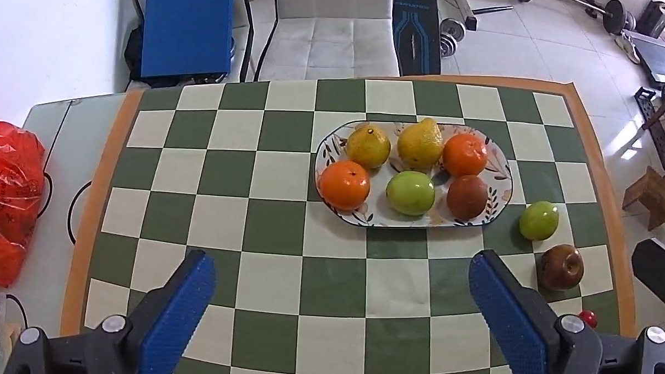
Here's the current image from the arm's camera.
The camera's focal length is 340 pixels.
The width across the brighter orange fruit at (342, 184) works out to 6.0 cm.
